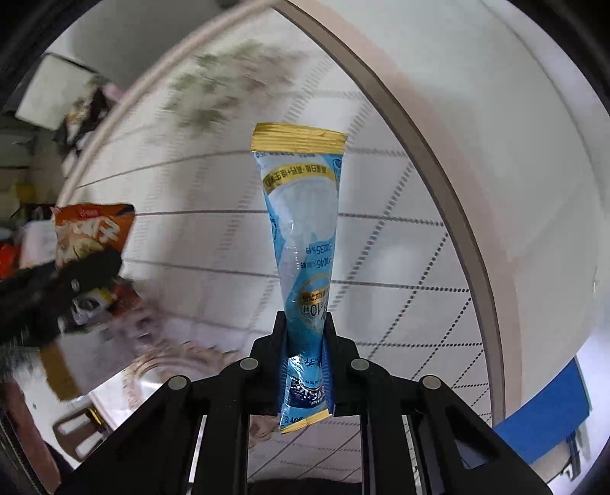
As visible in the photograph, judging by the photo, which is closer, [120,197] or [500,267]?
[500,267]

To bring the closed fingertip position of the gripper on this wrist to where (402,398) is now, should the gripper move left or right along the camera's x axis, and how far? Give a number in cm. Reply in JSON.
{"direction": "right", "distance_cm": 3.1}

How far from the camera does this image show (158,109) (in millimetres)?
224

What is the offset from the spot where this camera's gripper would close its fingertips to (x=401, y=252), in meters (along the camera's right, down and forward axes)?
(0.090, -0.043, 0.077)

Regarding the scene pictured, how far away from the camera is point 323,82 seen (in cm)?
19.2

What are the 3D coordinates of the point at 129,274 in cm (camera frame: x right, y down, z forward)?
(-24.2, 2.1, 26.2)

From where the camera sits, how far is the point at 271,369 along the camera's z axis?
75mm

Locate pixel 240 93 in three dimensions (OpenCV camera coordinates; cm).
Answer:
(-6.9, -18.4, 20.6)

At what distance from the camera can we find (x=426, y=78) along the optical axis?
0.564 ft

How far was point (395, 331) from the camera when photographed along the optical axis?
0.218 meters

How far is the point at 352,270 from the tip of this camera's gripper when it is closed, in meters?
0.100

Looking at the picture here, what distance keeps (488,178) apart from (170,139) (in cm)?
36.5

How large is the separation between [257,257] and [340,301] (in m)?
0.091

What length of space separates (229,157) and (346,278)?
0.555ft

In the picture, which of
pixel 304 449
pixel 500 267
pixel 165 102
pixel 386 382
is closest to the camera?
pixel 386 382

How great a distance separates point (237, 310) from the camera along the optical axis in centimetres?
23.7

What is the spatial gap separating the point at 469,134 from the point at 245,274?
0.921ft

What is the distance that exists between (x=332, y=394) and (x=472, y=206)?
22.2 centimetres

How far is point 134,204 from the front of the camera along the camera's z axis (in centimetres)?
24.6

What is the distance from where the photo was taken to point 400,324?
0.217 metres

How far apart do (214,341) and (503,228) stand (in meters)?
0.353

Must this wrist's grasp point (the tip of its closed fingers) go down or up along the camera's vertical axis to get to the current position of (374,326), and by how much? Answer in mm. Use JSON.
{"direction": "down", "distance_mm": 31}

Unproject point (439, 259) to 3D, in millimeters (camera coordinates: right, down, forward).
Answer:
(132, 0, 202)

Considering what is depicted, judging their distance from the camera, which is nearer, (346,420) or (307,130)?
(307,130)

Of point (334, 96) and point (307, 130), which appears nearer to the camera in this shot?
point (307, 130)

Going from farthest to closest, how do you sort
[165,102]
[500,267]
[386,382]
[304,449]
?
[304,449], [165,102], [500,267], [386,382]

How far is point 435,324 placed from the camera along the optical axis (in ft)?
0.695
